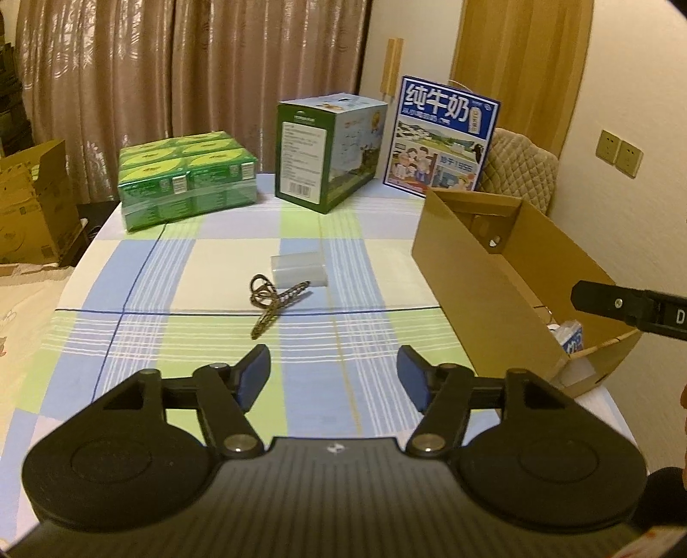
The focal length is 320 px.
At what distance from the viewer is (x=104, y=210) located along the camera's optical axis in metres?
1.30

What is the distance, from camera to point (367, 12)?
1070mm

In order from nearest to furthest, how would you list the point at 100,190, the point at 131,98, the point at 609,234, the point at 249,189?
1. the point at 249,189
2. the point at 609,234
3. the point at 131,98
4. the point at 100,190

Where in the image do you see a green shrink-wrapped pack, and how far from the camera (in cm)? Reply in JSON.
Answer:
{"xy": [185, 180], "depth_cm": 49.2}

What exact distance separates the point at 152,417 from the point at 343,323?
34.3 centimetres

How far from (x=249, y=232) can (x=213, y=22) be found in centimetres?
115.7

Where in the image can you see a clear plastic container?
[299, 268]

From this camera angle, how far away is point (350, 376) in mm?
338

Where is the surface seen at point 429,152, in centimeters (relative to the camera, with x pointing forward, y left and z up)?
(66.4, -20.9, 27.1)

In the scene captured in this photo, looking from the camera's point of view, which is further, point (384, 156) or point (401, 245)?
point (384, 156)

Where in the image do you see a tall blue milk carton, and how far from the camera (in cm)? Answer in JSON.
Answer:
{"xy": [442, 137], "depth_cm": 63.0}

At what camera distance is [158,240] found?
1.574 feet

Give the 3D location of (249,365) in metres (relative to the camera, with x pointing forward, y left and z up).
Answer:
(0.103, 0.029, -0.031)

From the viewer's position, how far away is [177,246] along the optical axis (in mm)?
477

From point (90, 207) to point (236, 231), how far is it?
1.41 meters

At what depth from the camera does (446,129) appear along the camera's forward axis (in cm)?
61.6

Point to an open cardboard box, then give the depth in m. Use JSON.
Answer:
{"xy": [494, 279], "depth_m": 0.316}

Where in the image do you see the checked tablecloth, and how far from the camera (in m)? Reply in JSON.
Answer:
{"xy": [193, 275], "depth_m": 0.431}

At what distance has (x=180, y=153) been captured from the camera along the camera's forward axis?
0.55m

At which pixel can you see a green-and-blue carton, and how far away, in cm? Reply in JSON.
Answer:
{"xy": [326, 150], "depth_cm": 53.0}

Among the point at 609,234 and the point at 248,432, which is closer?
the point at 248,432

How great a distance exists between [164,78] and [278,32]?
54.8 cm

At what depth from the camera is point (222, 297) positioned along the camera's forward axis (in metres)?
0.41
